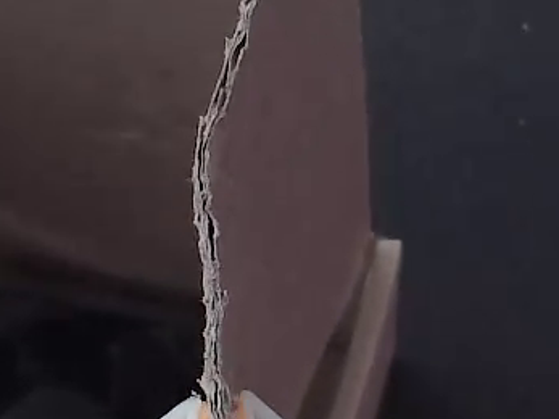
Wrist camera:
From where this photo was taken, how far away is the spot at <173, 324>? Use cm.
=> 26.4 cm
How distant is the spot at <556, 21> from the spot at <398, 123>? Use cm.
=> 8.5 cm
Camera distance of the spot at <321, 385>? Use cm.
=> 18.8 cm
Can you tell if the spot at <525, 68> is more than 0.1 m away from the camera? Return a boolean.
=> true
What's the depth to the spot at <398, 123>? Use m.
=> 0.318 m
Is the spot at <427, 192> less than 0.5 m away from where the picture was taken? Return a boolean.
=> true
